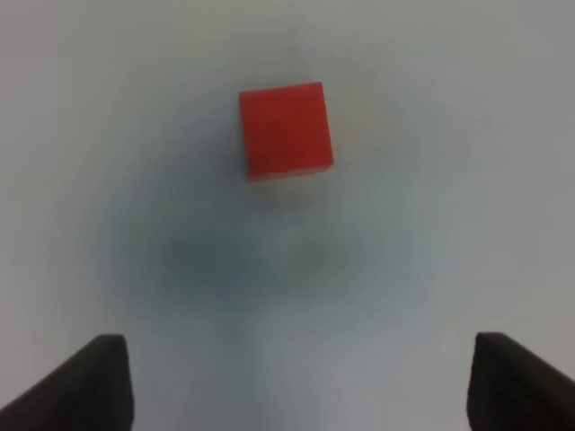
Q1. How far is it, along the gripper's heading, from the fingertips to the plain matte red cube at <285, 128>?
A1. 6.2 inches along the approach axis.

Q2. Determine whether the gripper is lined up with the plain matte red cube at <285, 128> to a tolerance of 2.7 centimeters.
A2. yes

